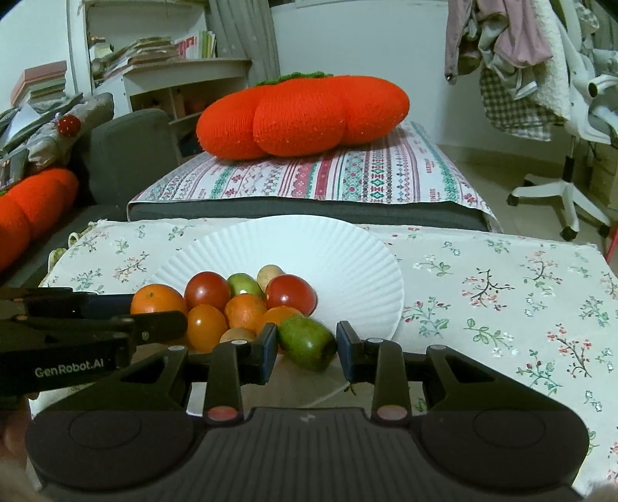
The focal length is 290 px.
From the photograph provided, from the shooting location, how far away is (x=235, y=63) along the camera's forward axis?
4.413 ft

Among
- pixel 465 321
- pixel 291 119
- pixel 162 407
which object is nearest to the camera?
pixel 162 407

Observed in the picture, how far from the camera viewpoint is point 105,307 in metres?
0.16

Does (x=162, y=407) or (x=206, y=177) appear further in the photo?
(x=206, y=177)

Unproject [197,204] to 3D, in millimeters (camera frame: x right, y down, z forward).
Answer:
(-155, -82, 384)

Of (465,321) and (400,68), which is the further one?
(400,68)

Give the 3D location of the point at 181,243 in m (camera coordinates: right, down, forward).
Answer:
(-0.157, -0.024, 0.337)

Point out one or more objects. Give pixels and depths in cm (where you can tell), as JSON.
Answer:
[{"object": "office chair", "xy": [567, 170]}, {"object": "floral tablecloth", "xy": [502, 293], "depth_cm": 22.3}, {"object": "green fruit", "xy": [306, 341], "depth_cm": 13.4}, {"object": "white paper plate", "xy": [340, 254], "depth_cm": 24.7}]

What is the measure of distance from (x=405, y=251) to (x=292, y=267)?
121 mm

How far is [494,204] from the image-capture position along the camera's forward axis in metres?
1.03

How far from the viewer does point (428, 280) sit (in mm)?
253

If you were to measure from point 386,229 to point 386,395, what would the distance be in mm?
278

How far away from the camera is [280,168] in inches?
14.98

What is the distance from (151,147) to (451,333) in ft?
2.02

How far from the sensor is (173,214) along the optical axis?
396 millimetres

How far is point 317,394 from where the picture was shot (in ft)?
0.43

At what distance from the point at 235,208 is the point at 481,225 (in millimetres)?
320

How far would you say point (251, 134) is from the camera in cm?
35.4
